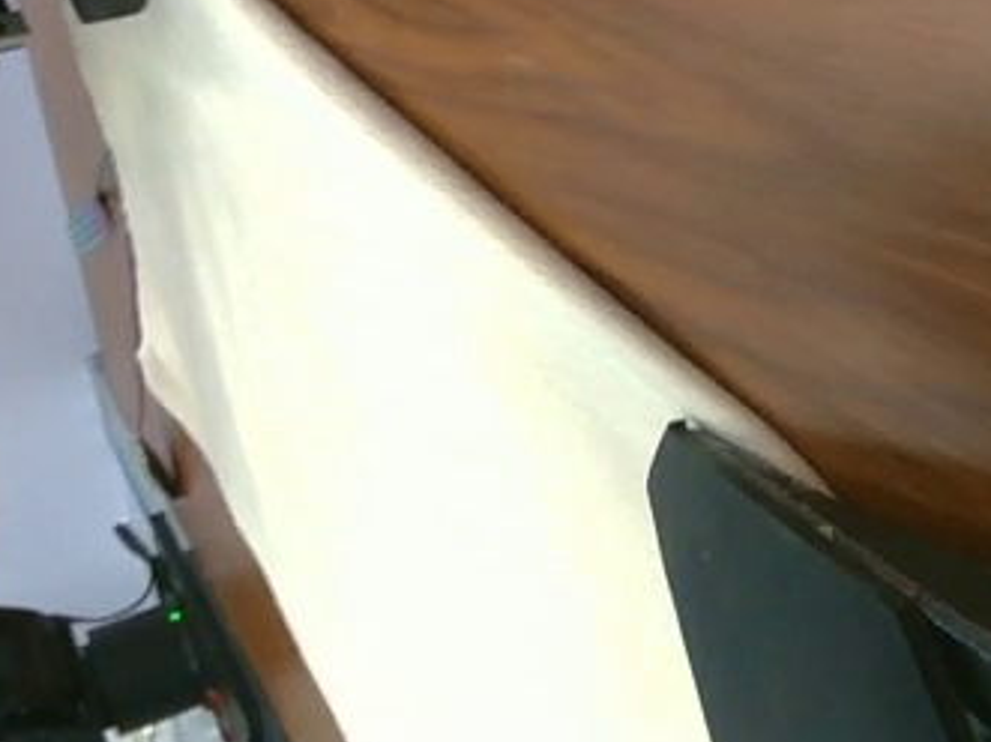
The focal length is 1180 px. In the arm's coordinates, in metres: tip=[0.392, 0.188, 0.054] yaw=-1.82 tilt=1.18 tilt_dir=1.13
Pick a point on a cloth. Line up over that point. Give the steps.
Cloth: pixel (423, 408)
Spot straight below the gripper: (603, 360)
Gap right in the picture ≈ -0.053 m
Gap up in the picture ≈ -0.059 m
Picture right, in the arm's axes = (cos(yaw), sin(yaw)) = (cos(-1.82), sin(-1.82)) = (-0.247, -0.969)
Picture up, in the arm's axes = (-sin(yaw), cos(yaw)) = (0.969, -0.247)
Move = gap right × picture right + gap up × picture up = -0.053 × (-0.247, -0.969) + (-0.059) × (0.969, -0.247) = (-0.044, 0.066) m
Goal = tip + move = (0.392, 0.188) + (-0.044, 0.066) = (0.348, 0.254) m
Distance to move = √((-0.044)² + 0.066²) = 0.079 m
Lined up before the move (within 0.02 m)? 0.079 ≥ 0.02, so no
